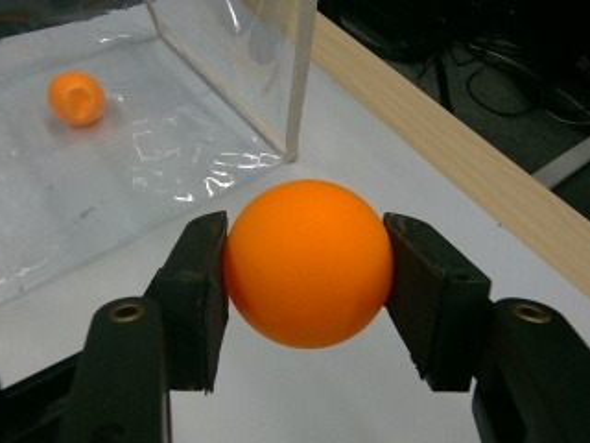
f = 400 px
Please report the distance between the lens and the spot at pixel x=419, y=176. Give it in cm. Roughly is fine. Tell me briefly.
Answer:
It's roughly 34 cm from the lens.
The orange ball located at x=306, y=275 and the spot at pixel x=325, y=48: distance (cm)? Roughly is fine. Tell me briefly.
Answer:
My estimate is 44 cm.
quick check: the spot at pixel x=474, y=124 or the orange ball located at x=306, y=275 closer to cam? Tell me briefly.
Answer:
The closer one is the orange ball located at x=306, y=275.
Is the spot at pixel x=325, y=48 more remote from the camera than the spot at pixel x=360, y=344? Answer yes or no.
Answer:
Yes
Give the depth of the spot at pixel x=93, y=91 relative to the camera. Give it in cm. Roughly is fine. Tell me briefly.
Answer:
Approximately 30 cm.
